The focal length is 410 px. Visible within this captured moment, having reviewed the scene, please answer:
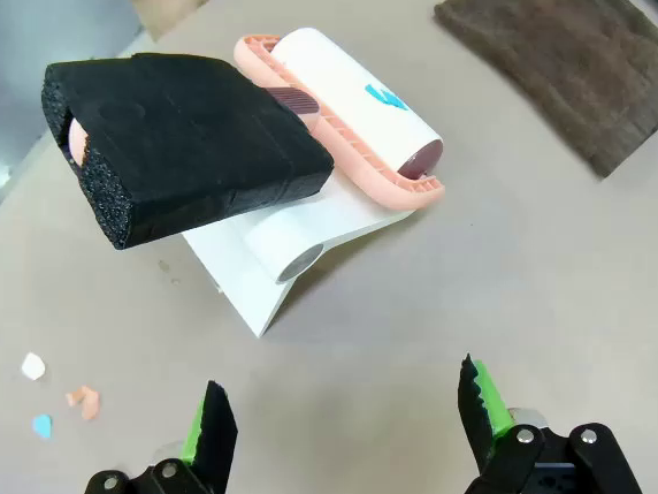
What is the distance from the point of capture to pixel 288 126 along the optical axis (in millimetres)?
154

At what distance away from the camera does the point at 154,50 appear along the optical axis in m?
0.29

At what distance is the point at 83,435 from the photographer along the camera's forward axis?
0.25 meters

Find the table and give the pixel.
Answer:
(489,276)

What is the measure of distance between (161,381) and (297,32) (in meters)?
0.23

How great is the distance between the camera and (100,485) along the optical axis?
0.260 feet

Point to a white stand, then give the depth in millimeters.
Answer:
(264, 265), 159 millimeters

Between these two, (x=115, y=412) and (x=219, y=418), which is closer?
(x=219, y=418)

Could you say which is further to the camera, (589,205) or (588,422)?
(589,205)

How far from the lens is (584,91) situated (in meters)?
0.23

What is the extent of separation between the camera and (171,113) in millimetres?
122

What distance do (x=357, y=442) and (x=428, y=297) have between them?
0.311ft

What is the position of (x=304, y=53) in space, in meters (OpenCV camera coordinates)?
(-0.013, -0.101, 0.201)

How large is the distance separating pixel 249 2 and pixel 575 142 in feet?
0.85

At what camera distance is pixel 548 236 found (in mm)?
229

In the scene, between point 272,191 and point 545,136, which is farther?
point 545,136

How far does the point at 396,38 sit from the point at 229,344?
233 mm

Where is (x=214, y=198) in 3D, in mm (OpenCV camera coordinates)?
(-33, -14, 115)

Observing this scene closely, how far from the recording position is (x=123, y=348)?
0.829ft
